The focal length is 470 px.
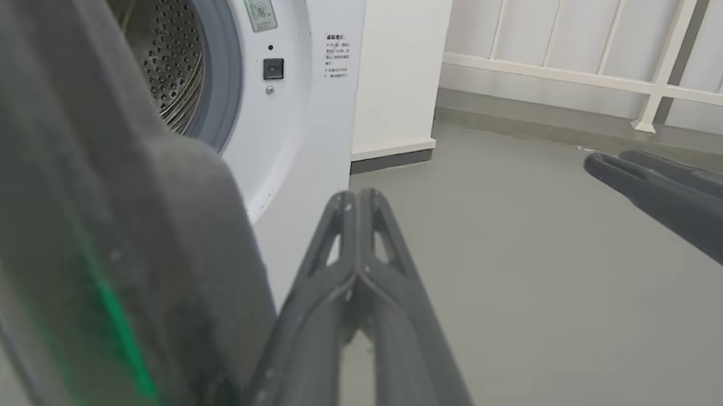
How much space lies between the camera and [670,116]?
5.653 feet

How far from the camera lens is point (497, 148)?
1.596 metres

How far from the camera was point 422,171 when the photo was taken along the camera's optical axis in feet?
4.573

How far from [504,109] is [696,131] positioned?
72.0cm

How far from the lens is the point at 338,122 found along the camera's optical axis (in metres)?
0.536

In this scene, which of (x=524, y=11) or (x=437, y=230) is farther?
(x=524, y=11)

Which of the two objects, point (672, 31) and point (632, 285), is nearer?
point (632, 285)

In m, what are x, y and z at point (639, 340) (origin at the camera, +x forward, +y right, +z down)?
(0.874, 0.517, 0.257)

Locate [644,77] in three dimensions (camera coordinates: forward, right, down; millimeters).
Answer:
(1658, 1029, -457)

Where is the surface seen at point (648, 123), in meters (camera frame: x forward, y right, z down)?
(1.708, 1.067, -0.297)

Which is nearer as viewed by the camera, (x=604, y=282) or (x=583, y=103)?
(x=604, y=282)

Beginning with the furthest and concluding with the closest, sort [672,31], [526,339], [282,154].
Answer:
[672,31], [526,339], [282,154]

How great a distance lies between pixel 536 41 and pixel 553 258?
1019 mm

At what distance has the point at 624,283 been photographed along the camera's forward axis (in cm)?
101.4

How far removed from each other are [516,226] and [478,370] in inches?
19.36

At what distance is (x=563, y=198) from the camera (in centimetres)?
131.9

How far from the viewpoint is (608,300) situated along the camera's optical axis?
0.965 metres

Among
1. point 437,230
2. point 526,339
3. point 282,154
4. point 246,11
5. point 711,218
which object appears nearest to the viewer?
point 711,218

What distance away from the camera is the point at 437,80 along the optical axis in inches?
53.97

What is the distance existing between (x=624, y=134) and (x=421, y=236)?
1060 millimetres

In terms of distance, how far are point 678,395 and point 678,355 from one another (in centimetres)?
10.2

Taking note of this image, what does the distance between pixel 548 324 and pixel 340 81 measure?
64.7 centimetres

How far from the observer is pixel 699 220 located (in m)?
0.254
